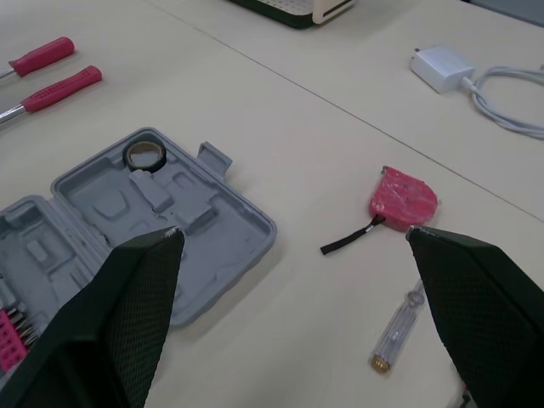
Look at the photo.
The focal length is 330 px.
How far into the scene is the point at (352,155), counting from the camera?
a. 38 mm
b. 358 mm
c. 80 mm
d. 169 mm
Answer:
b
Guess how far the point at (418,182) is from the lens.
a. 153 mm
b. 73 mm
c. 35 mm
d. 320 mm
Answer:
d
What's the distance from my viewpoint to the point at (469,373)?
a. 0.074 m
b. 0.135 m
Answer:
a
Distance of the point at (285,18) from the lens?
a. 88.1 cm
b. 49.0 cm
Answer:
b
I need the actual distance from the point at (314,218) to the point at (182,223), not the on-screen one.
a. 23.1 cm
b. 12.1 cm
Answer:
b
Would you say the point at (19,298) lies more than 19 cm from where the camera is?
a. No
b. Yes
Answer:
b
